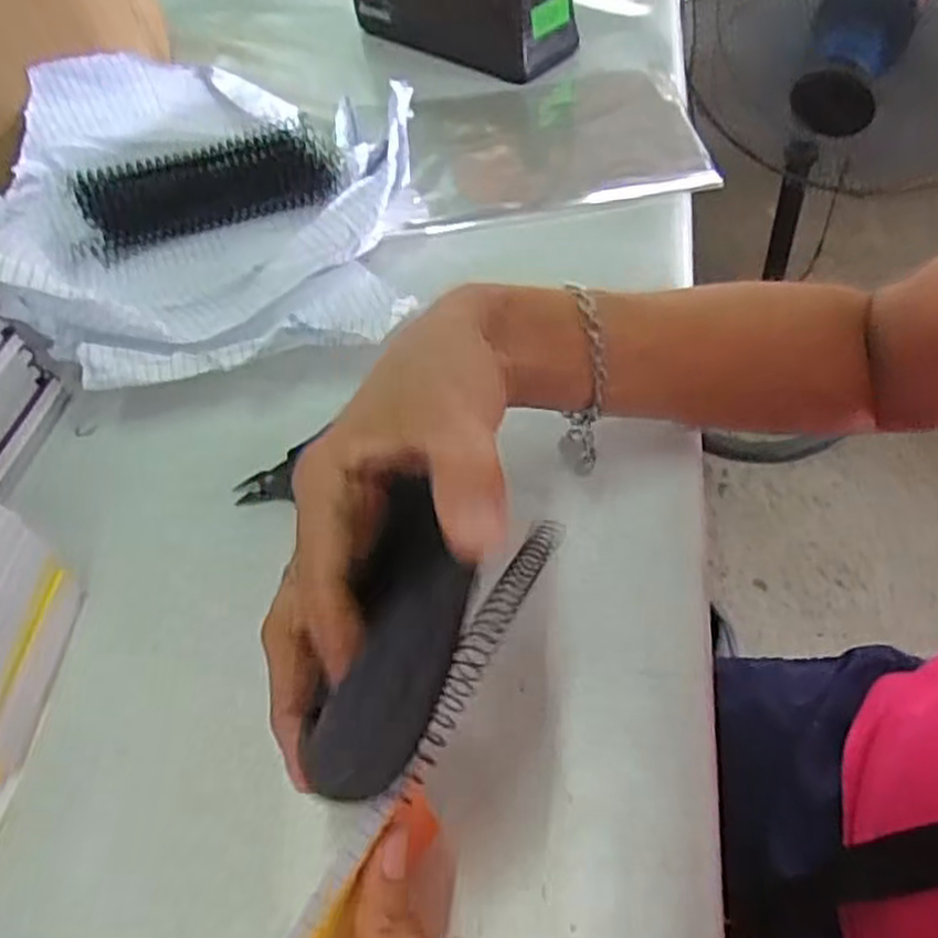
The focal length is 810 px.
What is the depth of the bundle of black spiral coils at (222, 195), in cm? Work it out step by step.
Endpoints: (82, 220), (338, 154)
Physical size ~ 18.9 cm
Apparent size = sqrt((338 - 82)**2 + (220 - 154)**2) = 264 px
Depth = focal length * physical size / apparent size = 810 * 18.9 / 264 = 58.0 cm
